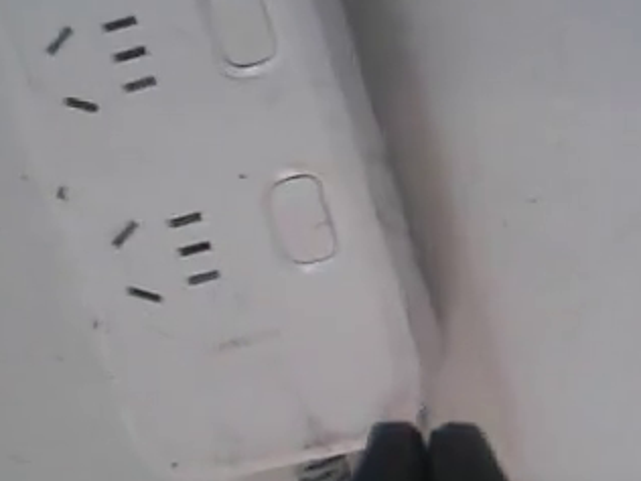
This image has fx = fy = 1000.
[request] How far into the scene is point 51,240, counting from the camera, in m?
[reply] 0.262
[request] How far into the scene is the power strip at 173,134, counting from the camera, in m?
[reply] 0.214
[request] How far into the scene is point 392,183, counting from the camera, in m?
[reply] 0.228
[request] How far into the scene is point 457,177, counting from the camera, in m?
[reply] 0.226
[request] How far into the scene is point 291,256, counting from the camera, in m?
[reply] 0.213
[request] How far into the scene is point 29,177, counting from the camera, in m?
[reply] 0.260
